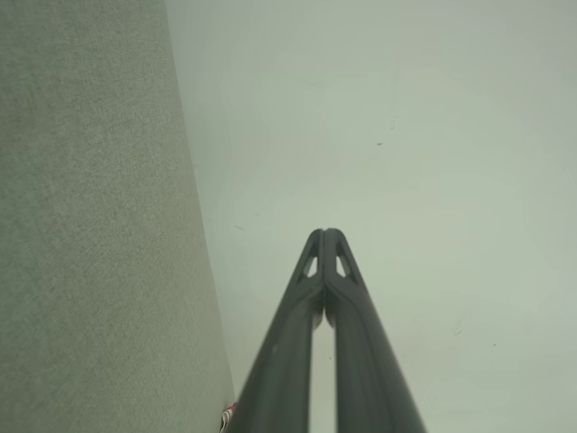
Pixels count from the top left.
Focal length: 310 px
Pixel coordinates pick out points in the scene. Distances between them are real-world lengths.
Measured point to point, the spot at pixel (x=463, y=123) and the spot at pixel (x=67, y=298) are 491 mm apart.
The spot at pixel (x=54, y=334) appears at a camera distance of 168 mm.
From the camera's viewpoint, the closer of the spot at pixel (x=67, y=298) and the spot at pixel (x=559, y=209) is the spot at pixel (x=67, y=298).
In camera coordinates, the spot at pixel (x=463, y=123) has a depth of 422 mm.
